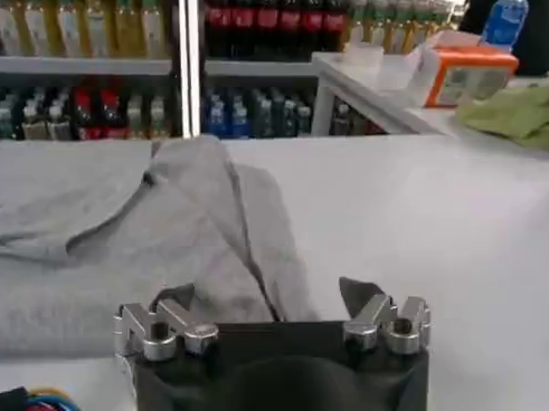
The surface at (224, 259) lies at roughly 263 mm from the camera.
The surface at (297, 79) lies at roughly 1377 mm from the camera.
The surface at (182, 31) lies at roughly 939 mm from the camera.
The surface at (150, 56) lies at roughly 1047 mm from the camera.
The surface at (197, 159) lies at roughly 386 mm from the camera.
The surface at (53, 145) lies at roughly 383 mm from the camera.
